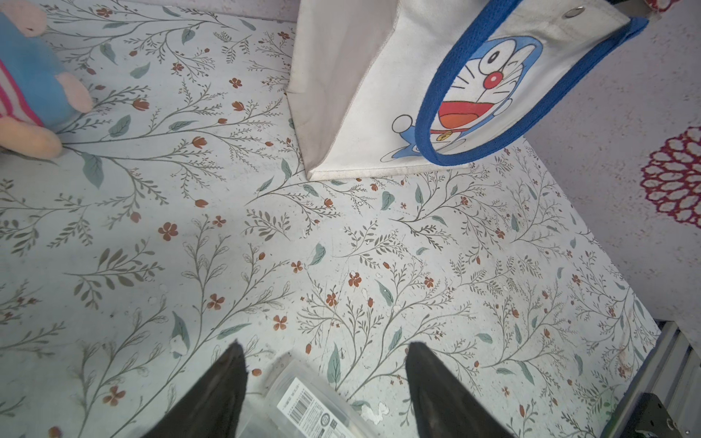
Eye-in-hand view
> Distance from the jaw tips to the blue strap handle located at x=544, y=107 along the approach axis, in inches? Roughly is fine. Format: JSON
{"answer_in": 9}
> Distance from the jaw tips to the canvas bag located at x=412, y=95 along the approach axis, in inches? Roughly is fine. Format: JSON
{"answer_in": 7}
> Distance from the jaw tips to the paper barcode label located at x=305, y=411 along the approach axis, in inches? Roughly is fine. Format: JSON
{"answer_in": 2}
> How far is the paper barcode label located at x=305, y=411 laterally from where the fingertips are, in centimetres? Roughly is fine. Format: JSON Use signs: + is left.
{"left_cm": 2}
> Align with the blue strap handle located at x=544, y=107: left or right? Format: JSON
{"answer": "right"}
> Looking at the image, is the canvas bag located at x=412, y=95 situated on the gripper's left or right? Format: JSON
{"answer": "right"}
